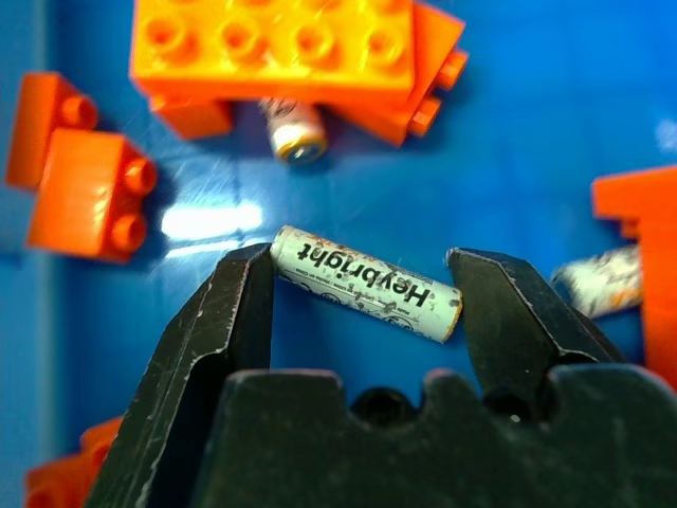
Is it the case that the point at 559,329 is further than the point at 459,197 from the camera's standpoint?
No

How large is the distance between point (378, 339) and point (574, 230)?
6.2cm

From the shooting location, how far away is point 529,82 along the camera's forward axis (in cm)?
12.3

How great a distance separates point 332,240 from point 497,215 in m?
0.05

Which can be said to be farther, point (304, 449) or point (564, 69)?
point (564, 69)

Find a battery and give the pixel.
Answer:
(366,284)

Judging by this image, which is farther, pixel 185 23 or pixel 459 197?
pixel 459 197

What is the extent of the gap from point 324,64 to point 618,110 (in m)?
0.09

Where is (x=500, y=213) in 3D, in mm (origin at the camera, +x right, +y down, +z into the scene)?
(46, -11, 115)

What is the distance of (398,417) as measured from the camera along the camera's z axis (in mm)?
60

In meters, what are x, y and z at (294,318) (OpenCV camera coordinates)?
(-0.010, 0.017, 0.111)

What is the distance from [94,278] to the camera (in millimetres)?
109

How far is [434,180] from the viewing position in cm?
11.7

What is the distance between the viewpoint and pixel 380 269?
102 millimetres

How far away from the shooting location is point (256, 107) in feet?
0.39

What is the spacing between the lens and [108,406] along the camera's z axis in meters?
0.10

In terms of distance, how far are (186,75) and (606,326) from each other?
120 mm

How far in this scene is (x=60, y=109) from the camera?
0.10 metres
